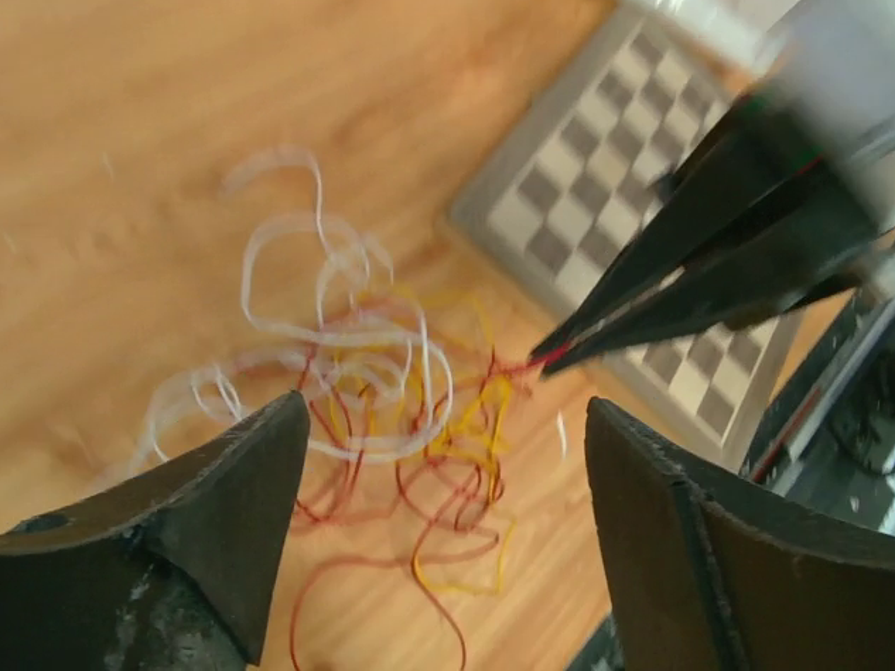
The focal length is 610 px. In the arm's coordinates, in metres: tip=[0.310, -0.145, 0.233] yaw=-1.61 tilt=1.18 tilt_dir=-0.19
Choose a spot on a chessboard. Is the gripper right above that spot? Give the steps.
Chessboard: pixel (556, 204)
Where the gripper would land: (304, 460)
Gap right in the image ~ 0.157 m
Gap up in the image ~ 0.180 m
Image right, in the arm's axes = (cos(yaw), sin(yaw)) = (cos(-1.61), sin(-1.61)) = (-0.039, -0.999)
Image up, in the arm's axes = (-sin(yaw), cos(yaw)) = (0.999, -0.039)
Move = gap right * image right + gap up * image up = 0.157 * (-0.039, -0.999) + 0.180 * (0.999, -0.039) = (0.174, -0.164) m
Goal = tip + move = (0.310, -0.145) + (0.174, -0.164) = (0.484, -0.309) m
Length of the move = sqrt(0.174**2 + (-0.164)**2) = 0.239 m
Lined up (within 0.02 m)? 0.239 >= 0.02, so no
